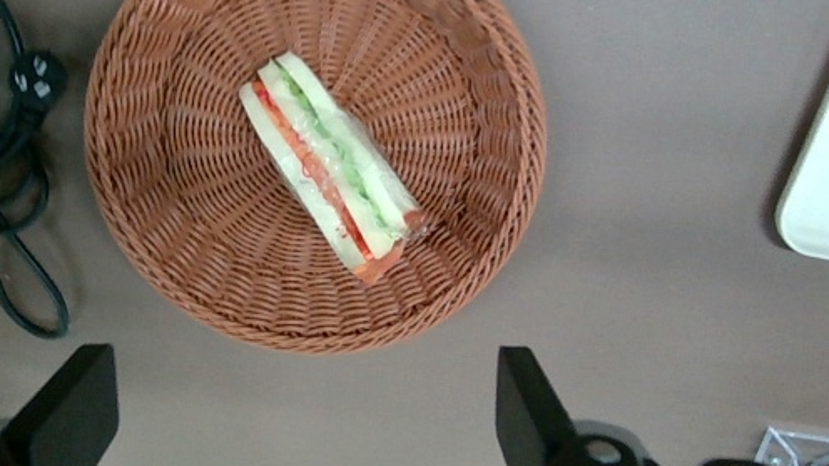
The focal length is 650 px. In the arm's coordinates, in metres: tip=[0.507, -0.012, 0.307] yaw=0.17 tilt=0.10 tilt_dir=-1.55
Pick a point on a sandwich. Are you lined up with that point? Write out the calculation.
Sandwich: at (333, 164)
Where the gripper would land: (342, 137)
Gap right in the picture ≈ -0.004 m
Gap up in the picture ≈ -0.013 m
Picture right, in the arm's axes = (cos(yaw), sin(yaw)) = (cos(0.17), sin(0.17)) = (0.986, 0.169)
Picture up, in the arm's axes = (-sin(yaw), cos(yaw)) = (-0.169, 0.986)
Move = gap right × picture right + gap up × picture up = -0.004 × (0.986, 0.169) + (-0.013) × (-0.169, 0.986) = (-0.002, -0.013) m
New position = tip + move = (0.507, -0.012) + (-0.002, -0.013) = (0.505, -0.025) m
Distance to move = √((-0.002)² + (-0.013)²) = 0.013 m
Lined up (within 0.02 m)? 0.013 < 0.02, so yes
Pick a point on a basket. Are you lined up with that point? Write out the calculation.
Basket: at (189, 164)
Where the gripper would land: (342, 137)
Gap right in the picture ≈ -0.111 m
Gap up in the picture ≈ -0.037 m
Picture right, in the arm's axes = (cos(yaw), sin(yaw)) = (cos(0.17), sin(0.17)) = (0.986, 0.169)
Picture up, in the arm's axes = (-sin(yaw), cos(yaw)) = (-0.169, 0.986)
Move = gap right × picture right + gap up × picture up = -0.111 × (0.986, 0.169) + (-0.037) × (-0.169, 0.986) = (-0.103, -0.055) m
New position = tip + move = (0.507, -0.012) + (-0.103, -0.055) = (0.404, -0.067) m
Distance to move = √((-0.103)² + (-0.055)²) = 0.117 m
Lined up (within 0.02 m)? 0.117 ≥ 0.02, so no
